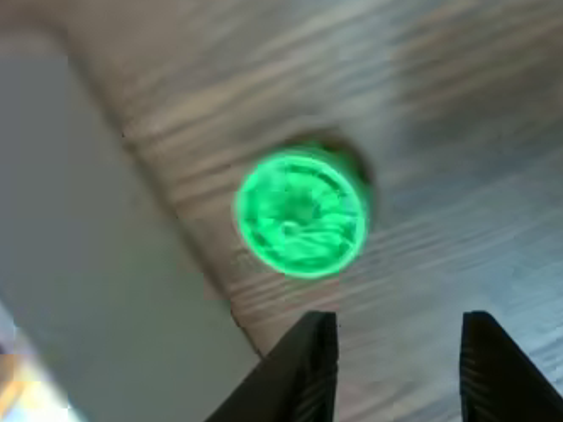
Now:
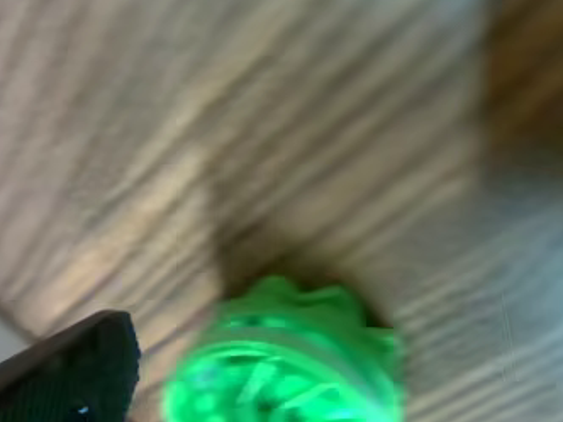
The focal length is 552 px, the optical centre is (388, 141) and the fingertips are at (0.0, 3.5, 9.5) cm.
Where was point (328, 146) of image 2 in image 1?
[366, 77]
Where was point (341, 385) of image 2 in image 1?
[352, 193]
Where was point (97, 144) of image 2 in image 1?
[236, 36]
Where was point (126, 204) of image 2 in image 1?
[237, 75]
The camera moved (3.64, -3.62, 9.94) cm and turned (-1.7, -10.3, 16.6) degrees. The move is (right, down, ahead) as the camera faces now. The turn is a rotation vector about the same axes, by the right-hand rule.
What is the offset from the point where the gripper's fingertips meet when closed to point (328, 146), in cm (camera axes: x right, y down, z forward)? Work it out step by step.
Same point in image 1: (366, 77)
Lens distortion: small
With the camera's turn undone = (366, 77) rotated by (1.7, 10.3, -16.6) degrees = (444, 55)
Shift in x = 444 − 328 = 116 px
Pixels from centre = 444 − 388 = 56 px
Depth = (focal length × move right − pixels from centre × move ahead) ÷ shift = (552 × 3.64 − 56 × 9.94) ÷ 116 = (2009.28 − 556.64) ÷ 116 = 1452.64 ÷ 116 = 12.5 cm
Right of the camera = (x − centre x) × depth ÷ focal length = (328 − 388) × 12.5 ÷ 552 = -1.4 cm
Down from the camera = (y − centre y) × depth ÷ focal length = (146 − 141) × 12.5 ÷ 552 = 0.1 cm
From the fingertips = (right, down, depth) − fingertips = (-1.4, 0.1, 12.5) − (0.0, 3.5, 9.5) = (-1.4, -3.4, 3.0) cm
Would the fingertips close on that exact spot? no
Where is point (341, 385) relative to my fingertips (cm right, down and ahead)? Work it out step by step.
Same point in image 1: (352, 193)
Lens distortion: small
With the camera's turn undone = (352, 193) rotated by (1.7, 10.3, -16.6) degrees = (464, 171)
Shift in y = 171 − 385 = -214 px
Pixels from centre = 171 − 141 = 30 px
Depth = (focal length × move down − pixels from centre × move ahead) ÷ shift = (552 × (-3.62) − 30 × 9.94) ÷ (-214) = (-1998.24 − 298.2) ÷ (-214) = -2296.44 ÷ (-214) = 10.7 cm
Right of the camera = (x − centre x) × depth ÷ focal length = (341 − 388) × 10.7 ÷ 552 = -0.9 cm
Down from the camera = (y − centre y) × depth ÷ focal length = (385 − 141) × 10.7 ÷ 552 = 4.7 cm
From the fingertips = (right, down, depth) − fingertips = (-0.9, 4.7, 10.7) − (0.0, 3.5, 9.5) = (-0.9, 1.2, 1.2) cm
Would the fingertips close on that exact spot? maybe
